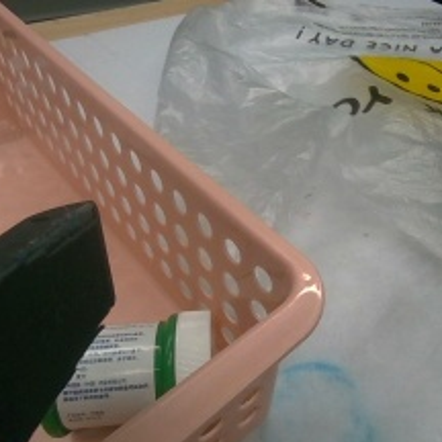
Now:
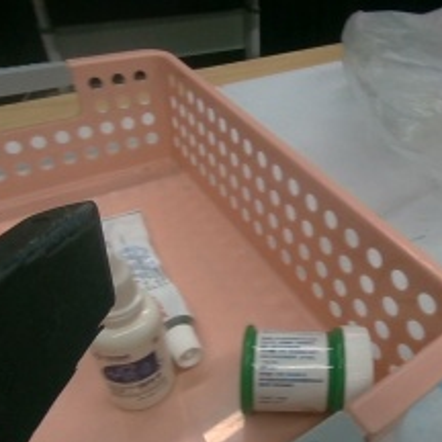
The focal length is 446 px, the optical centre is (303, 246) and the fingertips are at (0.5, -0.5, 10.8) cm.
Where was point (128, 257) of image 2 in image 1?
out of view
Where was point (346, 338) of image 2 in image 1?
[178, 329]
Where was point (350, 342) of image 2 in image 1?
[184, 334]
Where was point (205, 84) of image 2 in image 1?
[25, 31]
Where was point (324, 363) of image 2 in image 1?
[149, 363]
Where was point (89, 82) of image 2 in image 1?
out of view
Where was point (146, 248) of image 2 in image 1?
out of view
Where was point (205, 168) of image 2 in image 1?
[42, 132]
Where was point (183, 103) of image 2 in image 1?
[4, 53]
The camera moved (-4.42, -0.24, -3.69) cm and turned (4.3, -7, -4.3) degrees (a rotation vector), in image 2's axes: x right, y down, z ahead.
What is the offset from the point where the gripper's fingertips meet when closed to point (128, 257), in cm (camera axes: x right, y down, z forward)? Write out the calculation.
Match in image 1: out of view, so can't triangulate
Depth by eye ~ 25.1 cm
Right of the camera = (x - centre x) * depth / focal length = (128 - 303) * 25.1 / 446 = -9.8 cm
Down from the camera = (y - centre y) * depth / focal length = (257 - 246) * 25.1 / 446 = 0.6 cm
Offset = (right, down, depth) - fingertips = (-9.8, 0.6, 25.1) - (0.5, -0.5, 10.8) = (-10.3, 1.1, 14.3) cm
If I closed now, would that point be between the fingertips? no
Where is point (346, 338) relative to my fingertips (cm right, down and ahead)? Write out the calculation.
Match in image 1: (178, 329)
Lens distortion: small
Without the rotation = (178, 329) rotated by (-4.3, 7, 4.3) degrees = (227, 354)
Parallax in x = 227 - 346 = -119 px
Pixels from centre = 227 - 303 = -76 px
Depth = (focal length * move right - pixels from centre * move ahead) / parallax = (446 * (-4.42) - (-76) * (-3.69)) / (-119) = (-1971.32 - 280.44) / (-119) = -2251.76 / (-119) = 18.9 cm
Right of the camera = (x - centre x) * depth / focal length = (346 - 303) * 18.9 / 446 = 1.8 cm
Down from the camera = (y - centre y) * depth / focal length = (338 - 246) * 18.9 / 446 = 3.9 cm
Offset = (right, down, depth) - fingertips = (1.8, 3.9, 18.9) - (0.5, -0.5, 10.8) = (1.3, 4.4, 8.1) cm
If I closed now, would that point be between the fingertips? no
